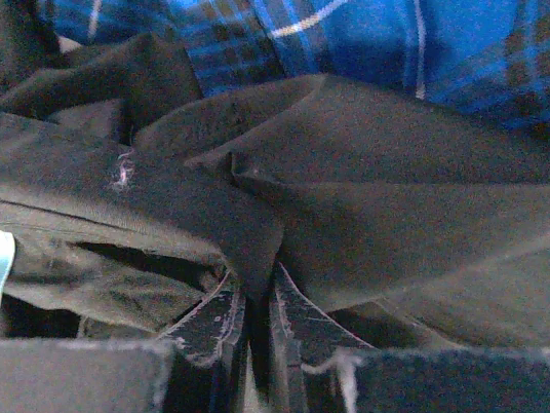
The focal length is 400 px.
Please report how much more distance separates the camera from the spot at pixel 181,51 than from the spot at pixel 429,27. Answer in a sentence. The distance from the camera to the spot at pixel 181,51 exceeds that to the spot at pixel 429,27 by 4.5 centimeters.
What is the true 3D distance from the spot at pixel 97,184 to the spot at pixel 181,51? Answer in a sentence. Between the spot at pixel 97,184 and the spot at pixel 181,51, the distance is 12.0 centimeters.
Tell me how far into the scene the spot at pixel 447,201 sits, measured from the camera. Answer in a sentence. The spot at pixel 447,201 sits 11.2 centimeters from the camera.
